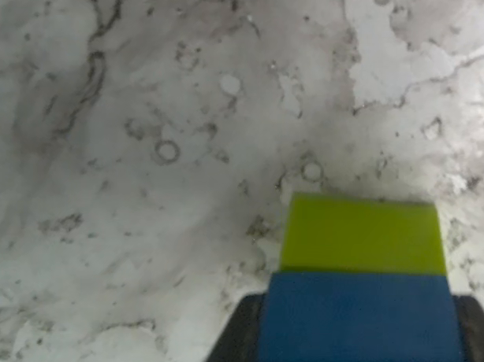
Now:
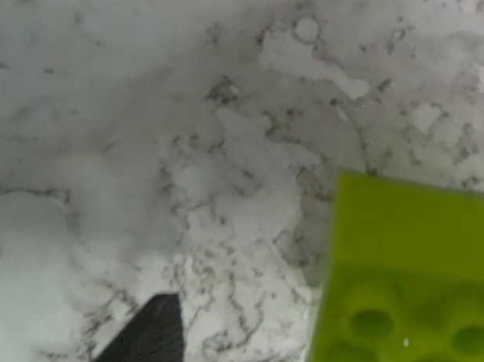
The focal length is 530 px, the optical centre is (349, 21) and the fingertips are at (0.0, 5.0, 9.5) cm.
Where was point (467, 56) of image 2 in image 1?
[439, 170]
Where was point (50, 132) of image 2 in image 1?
[134, 278]
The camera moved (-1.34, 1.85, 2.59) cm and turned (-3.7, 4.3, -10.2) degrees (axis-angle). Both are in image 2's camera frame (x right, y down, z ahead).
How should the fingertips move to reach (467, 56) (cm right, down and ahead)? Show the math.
Same point in image 1: (439, 170)
Lens distortion: small
Without the rotation = (439, 170) rotated by (3.7, -4.3, 10.2) degrees = (374, 142)
Shift in x = 374 − 467 = -93 px
Pixels from centre = 374 − 349 = 25 px
Depth = (focal length × move right − pixels from centre × move ahead) ÷ shift = (530 × (-1.34) − 25 × 2.59) ÷ (-93) = (-710.2 − 64.75) ÷ (-93) = -774.95 ÷ (-93) = 8.3 cm
Right of the camera = (x − centre x) × depth ÷ focal length = (467 − 349) × 8.3 ÷ 530 = 1.8 cm
Down from the camera = (y − centre y) × depth ÷ focal length = (56 − 21) × 8.3 ÷ 530 = 0.5 cm
Offset = (right, down, depth) − fingertips = (1.8, 0.5, 8.3) − (0.0, 5.0, 9.5) = (1.8, -4.5, -1.2) cm
Is that point where the fingertips would close? no
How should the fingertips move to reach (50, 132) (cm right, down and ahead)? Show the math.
Same point in image 1: (134, 278)
Lens distortion: small, but non-square pixels can throw off triangulation
Estimated depth ≈ 9.4 cm
Right of the camera ≈ -5.3 cm
Down from the camera ≈ 1.8 cm
Offset = (right, down, depth) − fingertips = (-5.3, 1.8, 9.4) − (0.0, 5.0, 9.5) = (-5.3, -3.2, -0.1) cm
Is that point where the fingertips would close? no
